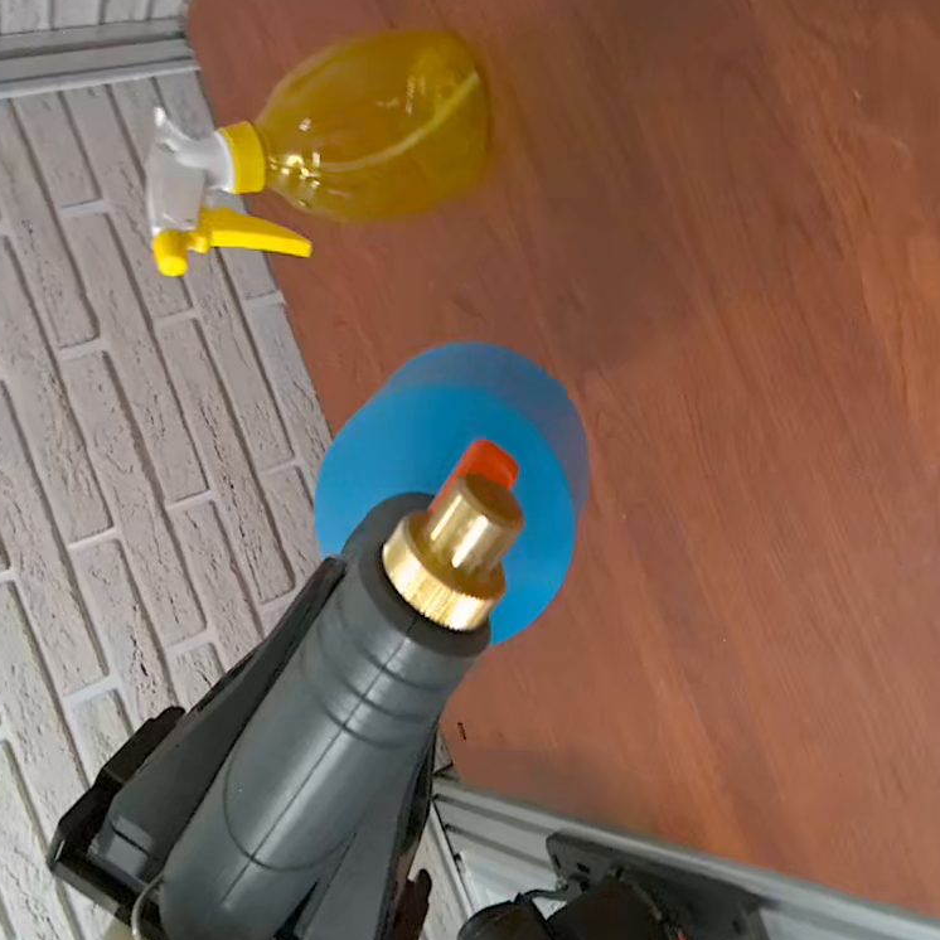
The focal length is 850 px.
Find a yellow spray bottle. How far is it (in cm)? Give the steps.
Position in the image: (366, 139)
Edges: (149, 213), (486, 88)
Span in pixels = √((486 − 149)² + (213 − 88)²) = 359 px
Real span ≈ 19.4 cm
Distance from the camera = focal length × real span ÷ span in pixels = 850 × 19.4 ÷ 359 = 45.9 cm
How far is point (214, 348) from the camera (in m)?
0.83
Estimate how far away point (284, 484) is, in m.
0.84
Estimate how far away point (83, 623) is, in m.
0.75
